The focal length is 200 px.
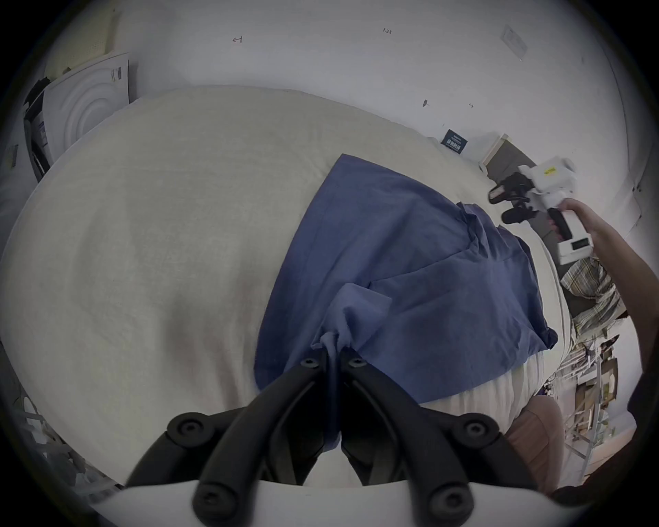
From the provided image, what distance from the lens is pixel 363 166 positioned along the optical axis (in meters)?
0.29

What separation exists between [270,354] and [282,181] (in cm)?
19.7

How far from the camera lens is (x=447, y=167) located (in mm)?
542

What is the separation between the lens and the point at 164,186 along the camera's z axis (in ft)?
0.56

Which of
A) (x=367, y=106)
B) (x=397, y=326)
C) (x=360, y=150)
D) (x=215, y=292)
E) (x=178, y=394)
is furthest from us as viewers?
(x=367, y=106)

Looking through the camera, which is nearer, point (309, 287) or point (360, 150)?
point (309, 287)

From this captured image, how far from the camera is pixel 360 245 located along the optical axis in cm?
20.0

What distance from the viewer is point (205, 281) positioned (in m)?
0.14

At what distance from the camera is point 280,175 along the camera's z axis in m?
0.23

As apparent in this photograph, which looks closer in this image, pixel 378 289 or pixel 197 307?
pixel 197 307

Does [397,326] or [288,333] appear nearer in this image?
[288,333]

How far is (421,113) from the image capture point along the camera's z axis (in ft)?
2.54

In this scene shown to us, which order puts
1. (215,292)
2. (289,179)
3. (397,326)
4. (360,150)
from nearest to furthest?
(215,292)
(397,326)
(289,179)
(360,150)

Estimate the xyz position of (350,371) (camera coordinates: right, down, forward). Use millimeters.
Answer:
(9, 48, 78)

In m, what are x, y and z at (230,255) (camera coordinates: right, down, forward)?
(-0.088, -0.008, 0.160)

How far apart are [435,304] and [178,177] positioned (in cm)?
34.3

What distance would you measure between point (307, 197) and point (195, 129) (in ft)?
0.92

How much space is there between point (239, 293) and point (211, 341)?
4.4 centimetres

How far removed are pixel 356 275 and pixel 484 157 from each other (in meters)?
1.45

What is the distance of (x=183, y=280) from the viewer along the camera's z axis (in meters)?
0.13

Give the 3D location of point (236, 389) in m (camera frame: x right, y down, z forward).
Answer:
(-0.065, 0.088, 0.109)

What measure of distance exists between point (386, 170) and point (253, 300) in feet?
0.96

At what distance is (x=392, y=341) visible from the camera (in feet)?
0.52
